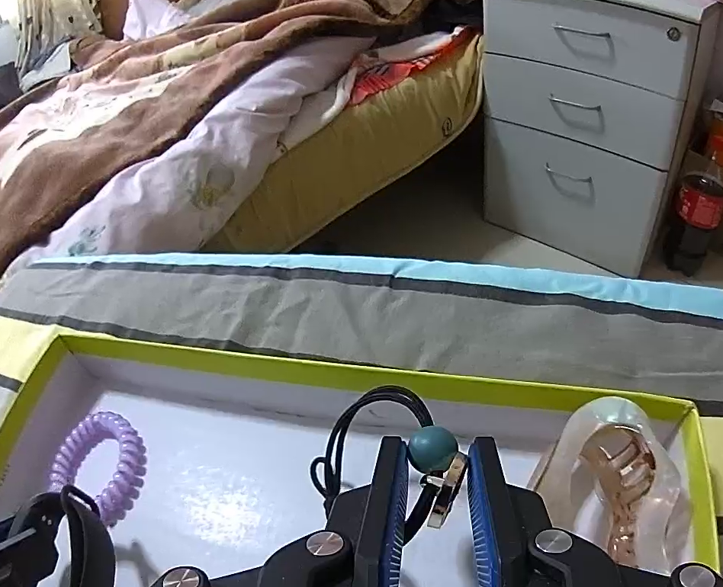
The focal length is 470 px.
Q: Could you estimate how far pixel (336, 43) is from the camera (millimetres)? A rough figure will do.
A: 732 millimeters, roughly.
Q: how far away is pixel (132, 586) from the camera in this shot
(in millimetres) A rough figure will do.
A: It's 138 millimeters away.
Q: what depth is pixel (226, 405) at
(in millimetres) A rough figure will do.
A: 191 millimeters, roughly.
Q: depth of pixel (560, 342)
(in millimetres) A rough figure will do.
A: It's 188 millimeters away.
